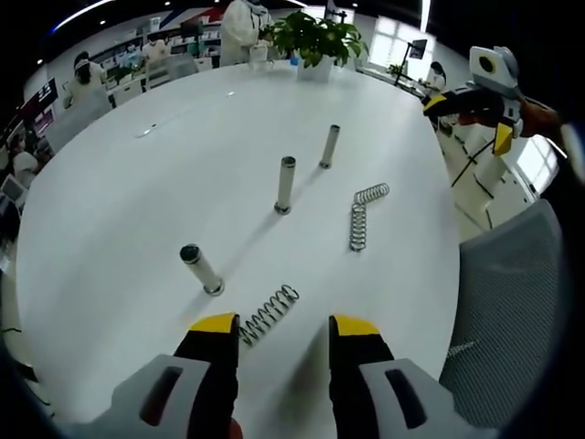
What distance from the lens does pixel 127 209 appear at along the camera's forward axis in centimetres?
17.2

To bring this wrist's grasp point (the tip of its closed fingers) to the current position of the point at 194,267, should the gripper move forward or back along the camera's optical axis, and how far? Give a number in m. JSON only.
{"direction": "back", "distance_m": 0.021}

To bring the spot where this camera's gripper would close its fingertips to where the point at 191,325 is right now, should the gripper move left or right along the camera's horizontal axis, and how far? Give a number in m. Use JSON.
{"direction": "left", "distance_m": 0.076}

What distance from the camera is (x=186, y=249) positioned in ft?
0.302

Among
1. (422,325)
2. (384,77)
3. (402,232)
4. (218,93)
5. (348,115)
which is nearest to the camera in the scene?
(422,325)

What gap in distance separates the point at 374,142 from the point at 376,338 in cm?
33.7

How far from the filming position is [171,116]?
1.077ft

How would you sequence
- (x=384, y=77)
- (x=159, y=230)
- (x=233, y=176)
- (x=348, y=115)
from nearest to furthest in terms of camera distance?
1. (x=159, y=230)
2. (x=233, y=176)
3. (x=348, y=115)
4. (x=384, y=77)

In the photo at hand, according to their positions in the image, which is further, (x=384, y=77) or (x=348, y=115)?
(x=384, y=77)

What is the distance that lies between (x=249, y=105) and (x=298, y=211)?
0.319 metres

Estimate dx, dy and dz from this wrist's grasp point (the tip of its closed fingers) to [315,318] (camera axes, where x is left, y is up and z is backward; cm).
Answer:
(-1.8, -0.9, -1.7)

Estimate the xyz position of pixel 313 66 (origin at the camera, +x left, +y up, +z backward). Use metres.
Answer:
(-0.098, 0.621, -0.545)

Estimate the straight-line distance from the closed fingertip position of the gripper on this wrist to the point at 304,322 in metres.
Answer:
0.021

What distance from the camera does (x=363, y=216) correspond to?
0.191 m

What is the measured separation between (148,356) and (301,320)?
128mm

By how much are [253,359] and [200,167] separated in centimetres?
21.8

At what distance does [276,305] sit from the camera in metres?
0.136

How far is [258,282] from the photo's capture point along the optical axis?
0.146 meters

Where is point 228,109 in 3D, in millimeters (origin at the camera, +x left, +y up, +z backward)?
(125, 253, -343)

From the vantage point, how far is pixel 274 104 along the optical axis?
1.215ft

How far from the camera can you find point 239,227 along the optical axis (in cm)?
17.4

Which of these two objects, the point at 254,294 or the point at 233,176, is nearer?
the point at 254,294

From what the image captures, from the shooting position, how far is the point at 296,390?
0.327 feet

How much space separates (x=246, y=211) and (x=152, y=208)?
111 millimetres

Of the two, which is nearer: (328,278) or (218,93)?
(328,278)

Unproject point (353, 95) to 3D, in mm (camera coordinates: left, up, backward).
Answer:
(-229, 462, -530)

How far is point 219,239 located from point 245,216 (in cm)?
3.4
